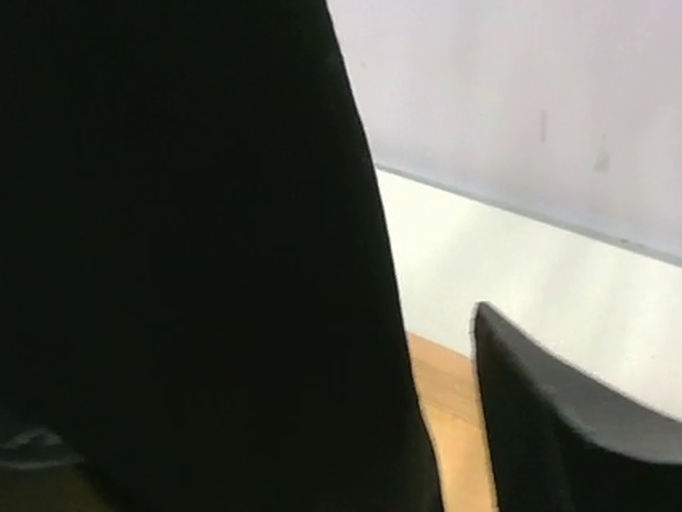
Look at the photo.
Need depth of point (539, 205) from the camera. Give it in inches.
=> 21.0 inches
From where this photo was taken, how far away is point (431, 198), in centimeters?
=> 54.9 centimeters
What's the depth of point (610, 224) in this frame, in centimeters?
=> 50.9 centimeters
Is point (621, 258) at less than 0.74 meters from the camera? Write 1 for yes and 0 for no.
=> 1
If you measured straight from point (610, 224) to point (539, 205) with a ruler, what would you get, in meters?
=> 0.060 meters
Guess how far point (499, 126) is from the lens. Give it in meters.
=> 0.504 meters
